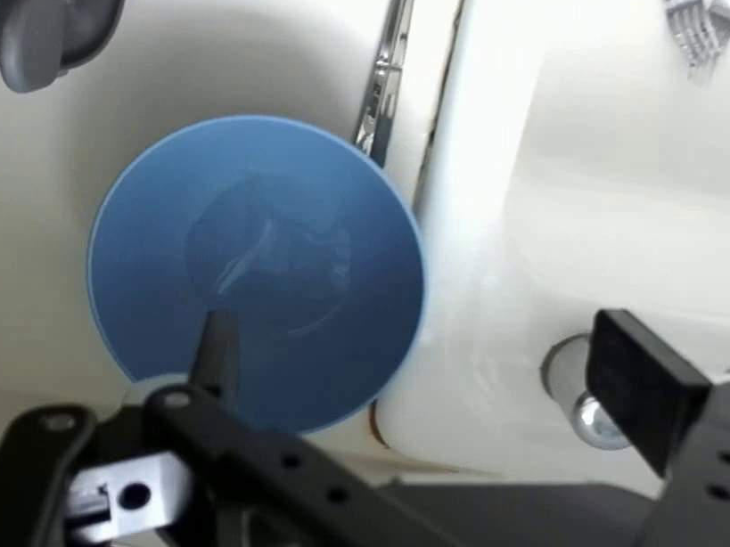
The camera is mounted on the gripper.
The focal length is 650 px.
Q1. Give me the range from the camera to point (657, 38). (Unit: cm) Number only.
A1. 51.6

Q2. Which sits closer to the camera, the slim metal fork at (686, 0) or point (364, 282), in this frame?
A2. point (364, 282)

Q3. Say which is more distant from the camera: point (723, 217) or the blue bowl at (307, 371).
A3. point (723, 217)

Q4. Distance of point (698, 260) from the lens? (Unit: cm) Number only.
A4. 53.2

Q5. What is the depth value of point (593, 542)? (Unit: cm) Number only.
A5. 8.9

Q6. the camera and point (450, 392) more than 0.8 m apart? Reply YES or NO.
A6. NO.

